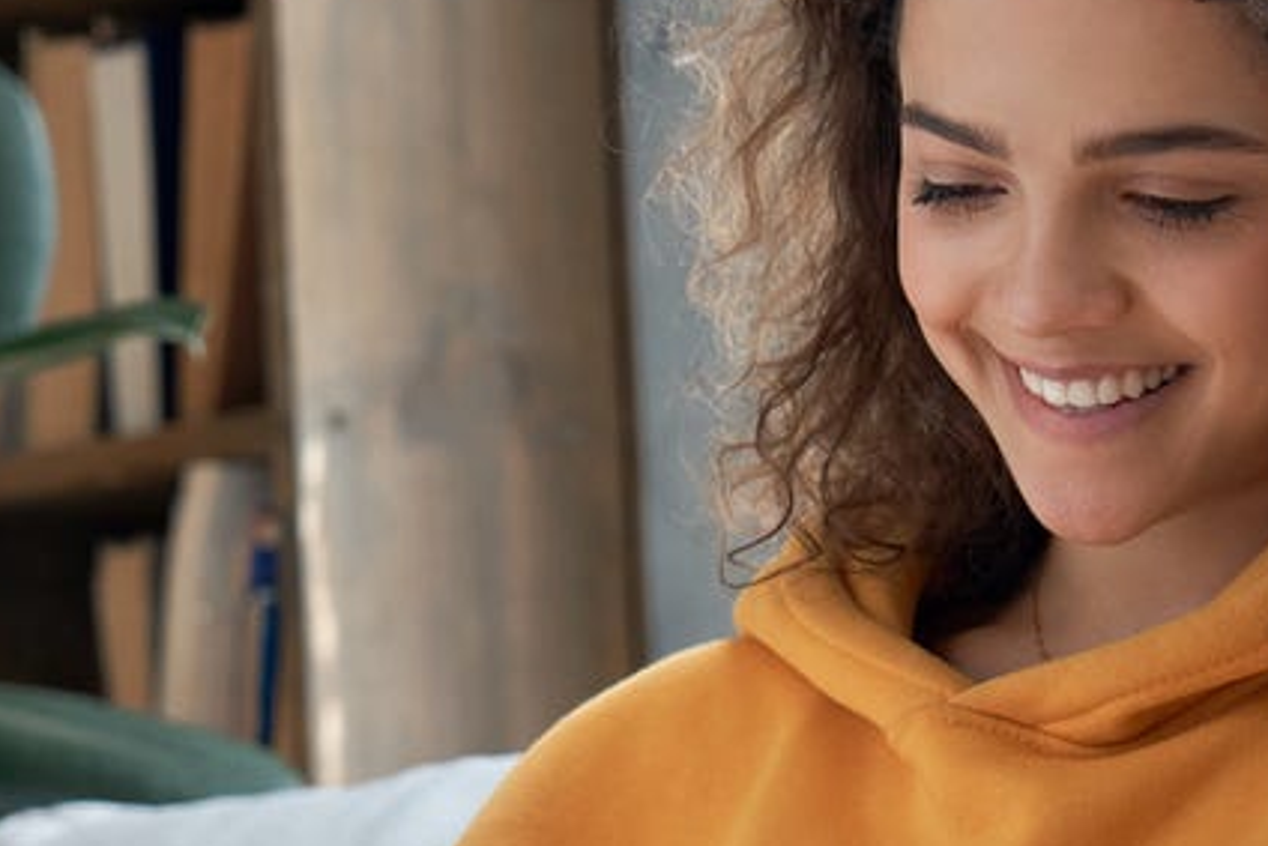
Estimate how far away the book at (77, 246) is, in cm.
258.2
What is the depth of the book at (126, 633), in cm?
258.2
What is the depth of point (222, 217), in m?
2.48
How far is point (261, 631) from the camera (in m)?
2.44
